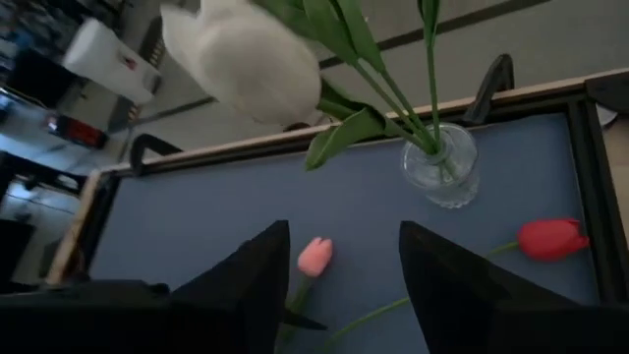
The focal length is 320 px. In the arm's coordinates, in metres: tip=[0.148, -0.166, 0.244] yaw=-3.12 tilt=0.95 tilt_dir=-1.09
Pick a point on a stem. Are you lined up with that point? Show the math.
Stem: at (344, 330)
Going straight down, the gripper lands at: (471, 298)
Offset right in the image ≈ -0.136 m
Offset up in the image ≈ -0.027 m
Image right, in the arm's axes = (cos(yaw), sin(yaw)) = (cos(-3.12), sin(-3.12)) = (-1.000, -0.022)
Image up, in the arm's axes = (-sin(yaw), cos(yaw)) = (0.022, -1.000)
Move = offset right × image right + offset up × image up = -0.136 × (-1.000, -0.022) + (-0.027) × (0.022, -1.000) = (0.135, 0.030) m
Target = tip + move = (0.148, -0.166) + (0.135, 0.030) = (0.283, -0.136) m
Distance to move = √(0.135² + 0.030²) = 0.138 m
Lined up (within 0.02 m)? 0.138 ≥ 0.02, so no
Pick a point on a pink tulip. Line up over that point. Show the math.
Pink tulip: at (315, 256)
Going straight down, the gripper lands at: (471, 298)
Offset right in the image ≈ -0.156 m
Offset up in the image ≈ 0.053 m
Image right, in the arm's axes = (cos(yaw), sin(yaw)) = (cos(-3.12), sin(-3.12)) = (-1.000, -0.022)
Image up, in the arm's axes = (-sin(yaw), cos(yaw)) = (0.022, -1.000)
Move = offset right × image right + offset up × image up = -0.156 × (-1.000, -0.022) + 0.053 × (0.022, -1.000) = (0.157, -0.050) m
Target = tip + move = (0.148, -0.166) + (0.157, -0.050) = (0.305, -0.216) m
Distance to move = √(0.157² + (-0.050)²) = 0.165 m
Lined up before moving (within 0.02 m)? 0.165 ≥ 0.02, so no
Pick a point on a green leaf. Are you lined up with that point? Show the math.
Green leaf: at (366, 47)
Going straight down, the gripper lands at: (471, 298)
Offset right in the image ≈ -0.009 m
Offset up in the image ≈ 0.148 m
Image right, in the arm's axes = (cos(yaw), sin(yaw)) = (cos(-3.12), sin(-3.12)) = (-1.000, -0.022)
Image up, in the arm's axes = (-sin(yaw), cos(yaw)) = (0.022, -1.000)
Move = offset right × image right + offset up × image up = -0.009 × (-1.000, -0.022) + 0.148 × (0.022, -1.000) = (0.012, -0.148) m
Target = tip + move = (0.148, -0.166) + (0.012, -0.148) = (0.160, -0.314) m
Distance to move = √(0.012² + (-0.148)²) = 0.148 m
Lined up (within 0.02 m)? 0.148 ≥ 0.02, so no
